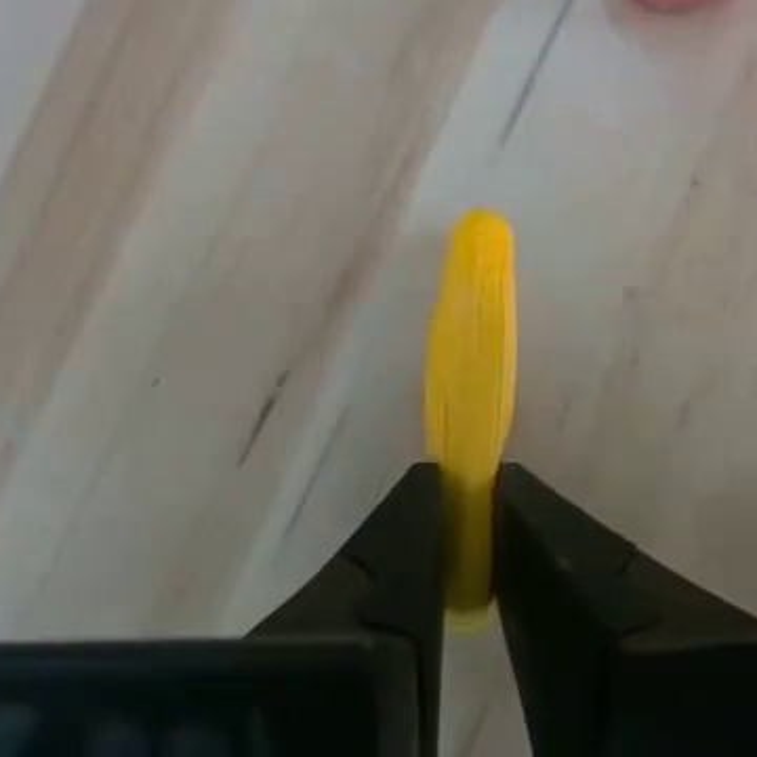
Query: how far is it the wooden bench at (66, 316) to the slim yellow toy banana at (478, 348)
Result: Close to 7.5cm.
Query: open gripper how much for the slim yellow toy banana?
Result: Around 1.3cm across.
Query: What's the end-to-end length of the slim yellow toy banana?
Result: close to 6.4cm
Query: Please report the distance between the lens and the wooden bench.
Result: I'd estimate 12.2cm.
